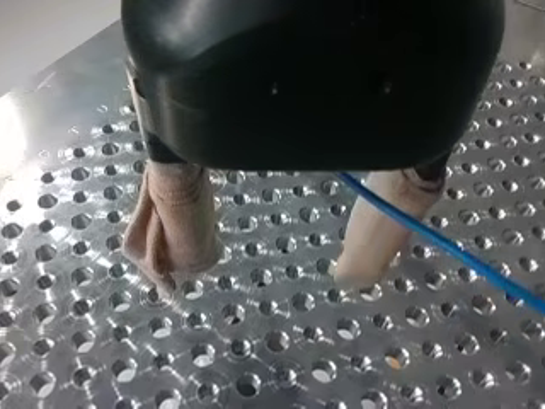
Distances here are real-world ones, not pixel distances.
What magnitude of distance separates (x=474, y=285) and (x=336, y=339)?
65 mm

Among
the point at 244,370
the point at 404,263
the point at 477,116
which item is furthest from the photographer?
the point at 477,116

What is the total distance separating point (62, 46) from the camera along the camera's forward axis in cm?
30.2

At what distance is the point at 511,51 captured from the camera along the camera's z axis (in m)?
0.323

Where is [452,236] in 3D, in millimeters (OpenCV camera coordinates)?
(79, 14, 232)

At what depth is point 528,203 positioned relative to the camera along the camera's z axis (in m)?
0.246

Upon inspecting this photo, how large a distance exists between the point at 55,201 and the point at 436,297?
0.170 metres

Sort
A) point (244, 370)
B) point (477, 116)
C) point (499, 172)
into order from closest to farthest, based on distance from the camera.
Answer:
point (244, 370) < point (499, 172) < point (477, 116)

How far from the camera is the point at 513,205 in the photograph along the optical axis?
245mm

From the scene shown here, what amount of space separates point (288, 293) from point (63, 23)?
0.226 meters

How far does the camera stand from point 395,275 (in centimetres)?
21.7

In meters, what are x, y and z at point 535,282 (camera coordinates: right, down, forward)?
(0.109, 0.032, 0.219)

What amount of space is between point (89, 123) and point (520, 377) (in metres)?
0.224

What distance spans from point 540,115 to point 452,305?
139 mm

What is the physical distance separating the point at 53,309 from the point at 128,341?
0.034 m

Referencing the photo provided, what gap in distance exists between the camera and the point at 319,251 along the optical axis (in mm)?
222

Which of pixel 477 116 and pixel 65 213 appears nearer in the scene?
pixel 65 213

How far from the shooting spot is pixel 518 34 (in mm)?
335

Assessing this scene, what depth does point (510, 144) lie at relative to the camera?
0.275m

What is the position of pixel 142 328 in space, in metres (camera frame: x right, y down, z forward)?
(-0.050, 0.047, 0.195)

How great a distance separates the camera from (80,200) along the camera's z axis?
9.15 inches

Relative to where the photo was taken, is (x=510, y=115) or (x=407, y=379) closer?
(x=407, y=379)

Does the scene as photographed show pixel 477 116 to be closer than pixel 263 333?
No
